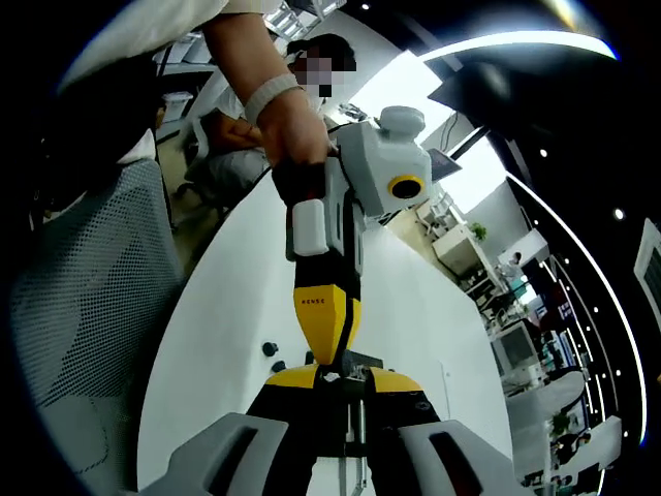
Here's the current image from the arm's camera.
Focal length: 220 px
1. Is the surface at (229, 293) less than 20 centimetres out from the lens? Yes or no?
no
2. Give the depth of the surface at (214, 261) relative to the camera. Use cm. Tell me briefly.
About 26.9 centimetres.
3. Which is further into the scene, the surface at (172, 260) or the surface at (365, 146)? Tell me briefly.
My answer is the surface at (172, 260).
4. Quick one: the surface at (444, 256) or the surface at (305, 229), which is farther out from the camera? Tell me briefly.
The surface at (444, 256) is the more distant one.
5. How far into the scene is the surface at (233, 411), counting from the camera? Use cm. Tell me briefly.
It's roughly 17.5 centimetres from the lens.
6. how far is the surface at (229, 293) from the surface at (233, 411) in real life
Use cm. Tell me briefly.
My estimate is 14.9 centimetres.
